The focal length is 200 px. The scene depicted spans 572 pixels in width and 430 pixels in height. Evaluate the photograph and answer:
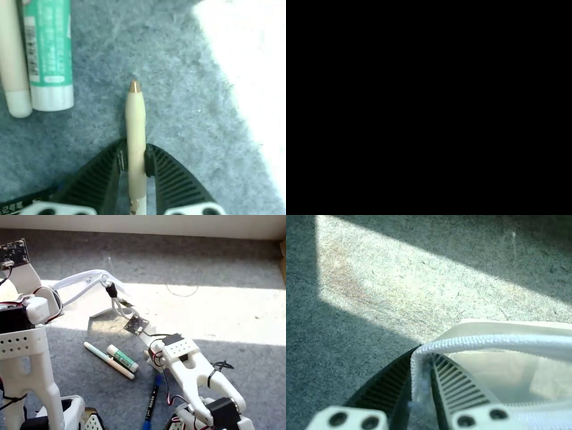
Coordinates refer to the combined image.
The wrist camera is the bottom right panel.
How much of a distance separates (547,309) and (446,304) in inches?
6.08

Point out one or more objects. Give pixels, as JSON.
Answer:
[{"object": "translucent pouch", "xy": [500, 367]}]

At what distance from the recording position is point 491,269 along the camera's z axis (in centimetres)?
31.5

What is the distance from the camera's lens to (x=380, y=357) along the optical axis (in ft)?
0.94

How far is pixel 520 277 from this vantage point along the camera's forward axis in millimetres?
315

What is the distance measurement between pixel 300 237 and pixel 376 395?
1.075ft

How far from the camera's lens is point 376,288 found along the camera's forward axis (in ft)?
0.99

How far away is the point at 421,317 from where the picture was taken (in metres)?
0.30

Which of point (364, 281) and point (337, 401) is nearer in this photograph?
point (337, 401)

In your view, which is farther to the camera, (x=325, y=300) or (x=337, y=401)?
(x=325, y=300)

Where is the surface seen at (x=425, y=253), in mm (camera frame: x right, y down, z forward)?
(-5, -107, 316)

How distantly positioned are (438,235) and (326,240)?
0.572 feet

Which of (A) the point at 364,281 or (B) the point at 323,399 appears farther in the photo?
(A) the point at 364,281

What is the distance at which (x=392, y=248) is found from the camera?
315 mm

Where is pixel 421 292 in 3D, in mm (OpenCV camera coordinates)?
(-11, -45, 304)

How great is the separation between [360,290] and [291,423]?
0.660 ft

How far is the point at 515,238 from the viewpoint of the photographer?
1.072ft

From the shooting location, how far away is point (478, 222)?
0.33 m
